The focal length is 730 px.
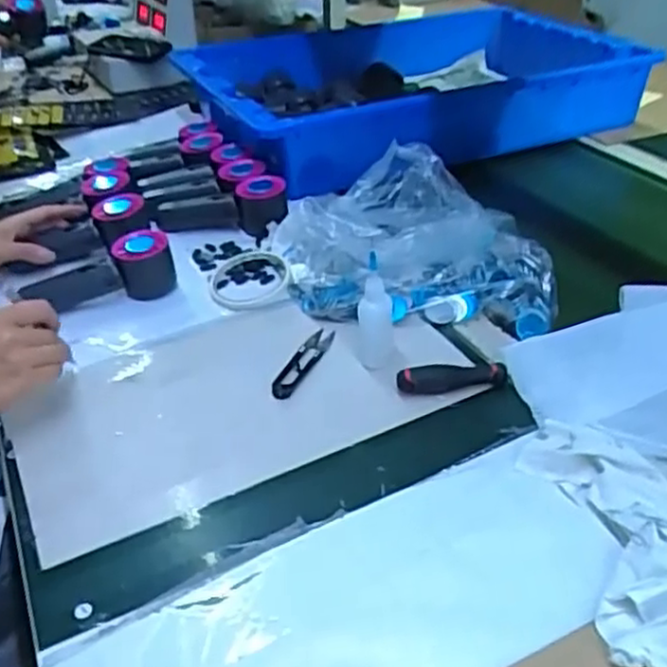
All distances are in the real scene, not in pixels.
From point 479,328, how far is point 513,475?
198 millimetres

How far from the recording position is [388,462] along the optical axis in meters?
0.55

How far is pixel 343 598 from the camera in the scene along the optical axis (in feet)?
1.51

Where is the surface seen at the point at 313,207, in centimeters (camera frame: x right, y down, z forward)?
(-2.1, -13.1, 76.5)

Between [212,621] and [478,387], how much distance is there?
0.29m

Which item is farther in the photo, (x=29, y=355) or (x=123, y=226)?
(x=123, y=226)

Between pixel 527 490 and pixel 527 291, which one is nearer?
pixel 527 490

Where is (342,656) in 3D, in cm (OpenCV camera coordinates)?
(0.5, 19.1, 42.9)

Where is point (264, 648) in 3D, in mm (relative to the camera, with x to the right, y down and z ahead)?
(-41, 190, 437)

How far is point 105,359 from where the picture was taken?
0.69m

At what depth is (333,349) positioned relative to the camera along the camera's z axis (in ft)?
2.22

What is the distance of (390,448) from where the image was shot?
56.4 centimetres

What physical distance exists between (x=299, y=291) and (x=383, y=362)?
0.13 meters

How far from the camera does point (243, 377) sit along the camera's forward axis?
648mm

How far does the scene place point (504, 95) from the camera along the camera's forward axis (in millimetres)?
1000

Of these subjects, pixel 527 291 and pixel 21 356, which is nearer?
pixel 21 356

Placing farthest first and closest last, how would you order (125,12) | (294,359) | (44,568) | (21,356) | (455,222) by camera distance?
1. (125,12)
2. (455,222)
3. (294,359)
4. (21,356)
5. (44,568)

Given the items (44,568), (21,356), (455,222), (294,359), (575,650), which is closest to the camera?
(575,650)

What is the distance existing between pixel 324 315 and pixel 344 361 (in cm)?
6.5

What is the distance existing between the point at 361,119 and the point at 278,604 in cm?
64.6

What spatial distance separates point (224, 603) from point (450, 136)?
75.1 centimetres

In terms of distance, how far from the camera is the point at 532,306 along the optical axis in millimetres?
693

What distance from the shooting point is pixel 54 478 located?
0.56 m
